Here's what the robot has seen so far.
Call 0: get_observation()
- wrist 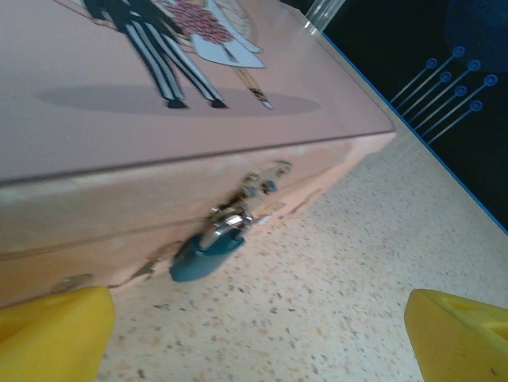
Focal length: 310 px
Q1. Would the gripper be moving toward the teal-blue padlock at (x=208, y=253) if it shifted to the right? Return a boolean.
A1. false

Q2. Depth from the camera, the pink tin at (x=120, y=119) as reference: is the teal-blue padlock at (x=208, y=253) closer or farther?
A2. farther

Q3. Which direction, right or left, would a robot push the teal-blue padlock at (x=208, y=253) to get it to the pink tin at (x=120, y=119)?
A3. left

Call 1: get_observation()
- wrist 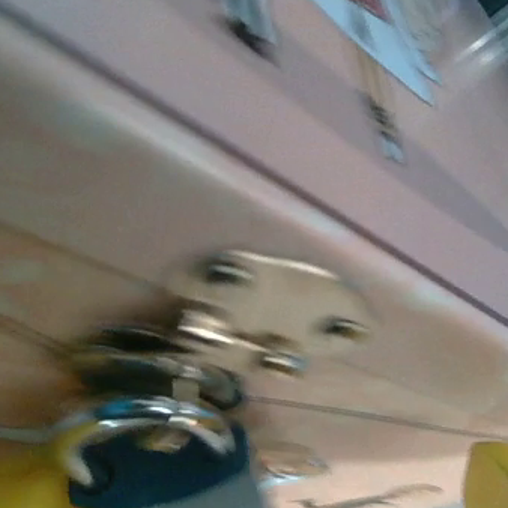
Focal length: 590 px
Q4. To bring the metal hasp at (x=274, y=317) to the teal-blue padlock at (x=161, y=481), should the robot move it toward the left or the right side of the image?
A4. left

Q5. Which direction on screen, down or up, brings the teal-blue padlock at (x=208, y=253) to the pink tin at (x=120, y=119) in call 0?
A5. up

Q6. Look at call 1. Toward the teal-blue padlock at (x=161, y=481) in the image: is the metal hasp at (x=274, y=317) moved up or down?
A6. down

